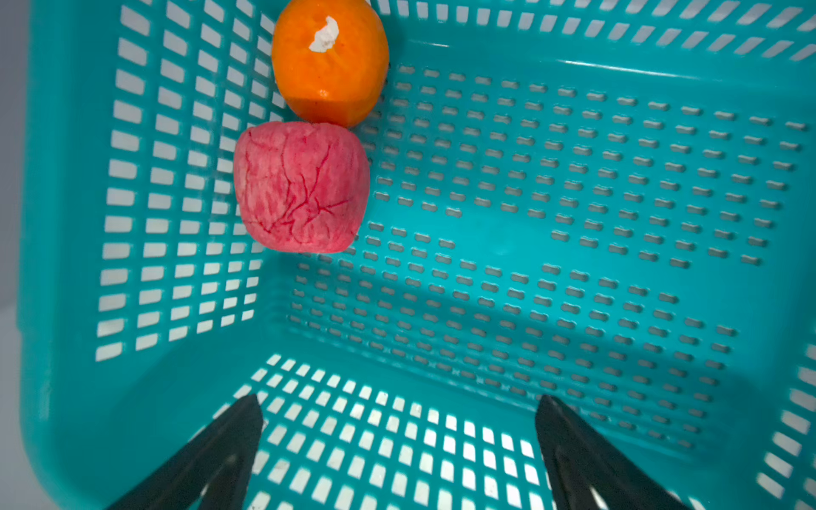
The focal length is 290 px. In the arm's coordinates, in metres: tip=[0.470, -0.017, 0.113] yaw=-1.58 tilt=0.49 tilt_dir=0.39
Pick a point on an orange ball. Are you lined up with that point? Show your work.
Orange ball: at (328, 62)
Where the gripper would land: (426, 334)
Gap right in the picture ≈ -0.044 m
Gap up in the picture ≈ 0.139 m
Picture right, in the arm's axes = (cos(yaw), sin(yaw)) = (cos(-1.58), sin(-1.58)) = (-0.009, -1.000)
Picture up, in the arm's axes = (-sin(yaw), cos(yaw)) = (1.000, -0.009)
Move = gap right * picture right + gap up * picture up = -0.044 * (-0.009, -1.000) + 0.139 * (1.000, -0.009) = (0.139, 0.043) m
New position = tip + move = (0.470, -0.017) + (0.139, 0.043) = (0.609, 0.026) m
Distance to move = sqrt(0.139^2 + 0.043^2) = 0.145 m
Lined up (within 0.02 m)? 0.145 >= 0.02, so no
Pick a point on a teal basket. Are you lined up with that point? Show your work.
Teal basket: at (66, 221)
Where the gripper would land: (426, 334)
Gap right in the picture ≈ -0.125 m
Gap up in the picture ≈ 0.062 m
Picture right, in the arm's axes = (cos(yaw), sin(yaw)) = (cos(-1.58), sin(-1.58)) = (-0.009, -1.000)
Picture up, in the arm's axes = (-sin(yaw), cos(yaw)) = (1.000, -0.009)
Move = gap right * picture right + gap up * picture up = -0.125 * (-0.009, -1.000) + 0.062 * (1.000, -0.009) = (0.063, 0.124) m
New position = tip + move = (0.470, -0.017) + (0.063, 0.124) = (0.533, 0.107) m
Distance to move = sqrt(0.063^2 + 0.124^2) = 0.139 m
Lined up (within 0.02 m)? 0.139 >= 0.02, so no
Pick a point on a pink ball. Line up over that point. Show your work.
Pink ball: at (302, 187)
Where the gripper would land: (426, 334)
Gap right in the picture ≈ -0.051 m
Gap up in the picture ≈ 0.078 m
Picture right, in the arm's axes = (cos(yaw), sin(yaw)) = (cos(-1.58), sin(-1.58)) = (-0.009, -1.000)
Picture up, in the arm's axes = (-sin(yaw), cos(yaw)) = (1.000, -0.009)
Move = gap right * picture right + gap up * picture up = -0.051 * (-0.009, -1.000) + 0.078 * (1.000, -0.009) = (0.078, 0.050) m
New position = tip + move = (0.470, -0.017) + (0.078, 0.050) = (0.548, 0.033) m
Distance to move = sqrt(0.078^2 + 0.050^2) = 0.093 m
Already lined up (within 0.02 m)? 0.093 >= 0.02, so no
